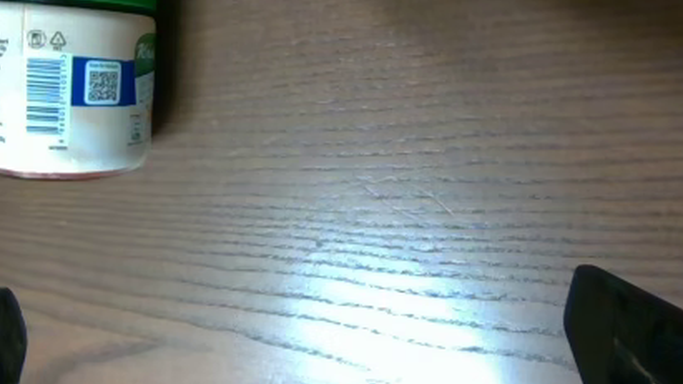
If the robot grabbed at the view's centre and missed the barcode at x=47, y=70, on which side of the barcode did that attempt land, right or left?
(A) left
(B) right
B
If you push the barcode sideways from its left side, as seen from the camera, does it move away from the gripper or toward the gripper?
(A) toward the gripper
(B) away from the gripper
A
